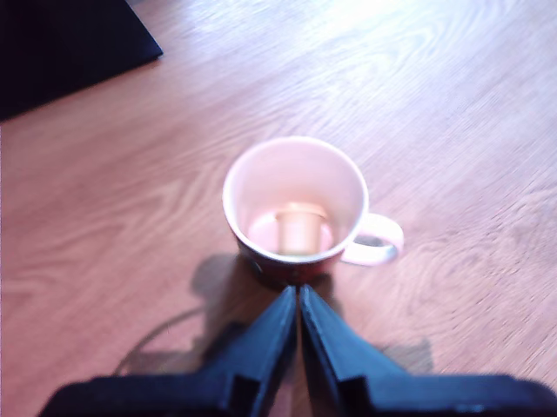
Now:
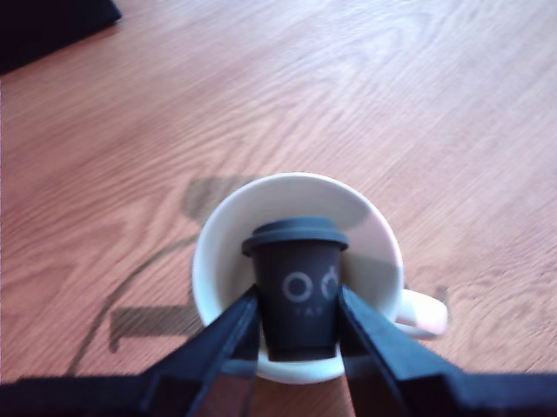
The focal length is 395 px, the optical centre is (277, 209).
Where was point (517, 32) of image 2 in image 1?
[466, 63]
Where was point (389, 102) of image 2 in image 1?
[366, 113]
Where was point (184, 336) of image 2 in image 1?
[209, 276]
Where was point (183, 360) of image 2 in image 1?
on the gripper
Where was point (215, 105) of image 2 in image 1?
[233, 115]
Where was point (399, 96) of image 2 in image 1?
[374, 109]
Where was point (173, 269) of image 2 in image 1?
[200, 229]
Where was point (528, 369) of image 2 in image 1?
[479, 303]
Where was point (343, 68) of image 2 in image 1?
[331, 89]
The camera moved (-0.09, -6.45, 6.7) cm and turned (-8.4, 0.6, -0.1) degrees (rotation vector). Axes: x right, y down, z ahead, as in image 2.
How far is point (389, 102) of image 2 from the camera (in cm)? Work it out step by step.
Match in image 1: (366, 113)
Lens distortion: small
Without the rotation = (366, 113) rotated by (8.4, -0.6, 0.1) degrees = (366, 49)
Disparity in y = 49 − 102 = -53 px
Pixels from centre = 49 − 209 = -160 px
Depth = (focal length × move down − pixels from centre × move ahead) / disparity = (395 × (-6.45) − (-160) × 6.7) / (-53) = (-2547.75 − (-1072)) / (-53) = -1475.75 / (-53) = 27.8 cm
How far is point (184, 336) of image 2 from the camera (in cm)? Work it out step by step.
Match in image 1: (209, 276)
Lens distortion: small
Without the rotation = (209, 276) rotated by (8.4, -0.6, 0.1) degrees = (206, 217)
Disparity in y = 217 − 336 = -119 px
Pixels from centre = 217 − 209 = 8 px
Depth = (focal length × move down − pixels from centre × move ahead) / disparity = (395 × (-6.45) − 8 × 6.7) / (-119) = (-2547.75 − 53.6) / (-119) = -2601.35 / (-119) = 21.9 cm
